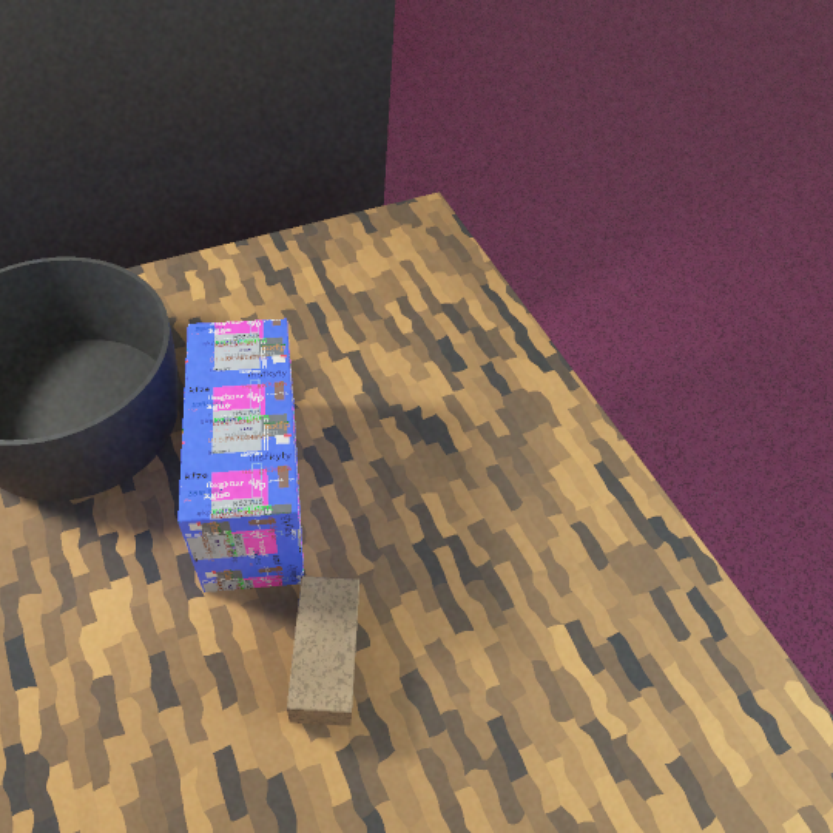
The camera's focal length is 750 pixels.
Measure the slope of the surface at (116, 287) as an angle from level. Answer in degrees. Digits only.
87
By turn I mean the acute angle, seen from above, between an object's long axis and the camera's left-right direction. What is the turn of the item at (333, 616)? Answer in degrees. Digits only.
89
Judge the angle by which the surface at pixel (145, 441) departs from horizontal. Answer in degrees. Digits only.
83
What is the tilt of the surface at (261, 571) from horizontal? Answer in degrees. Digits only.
90
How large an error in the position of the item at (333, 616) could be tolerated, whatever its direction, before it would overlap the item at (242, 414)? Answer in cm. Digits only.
1.0
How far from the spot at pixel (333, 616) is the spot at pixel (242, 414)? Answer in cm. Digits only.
16.9
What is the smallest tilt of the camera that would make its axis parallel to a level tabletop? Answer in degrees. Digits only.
53
